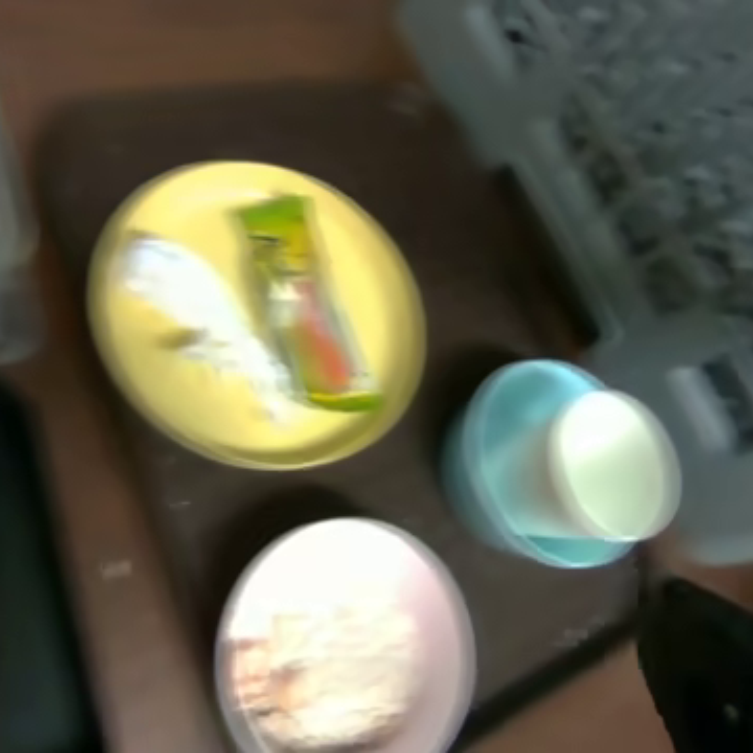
Operator: how far r the fingers from the yellow plate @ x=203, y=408
Report lengths in centimeters.
Robot: 27.3
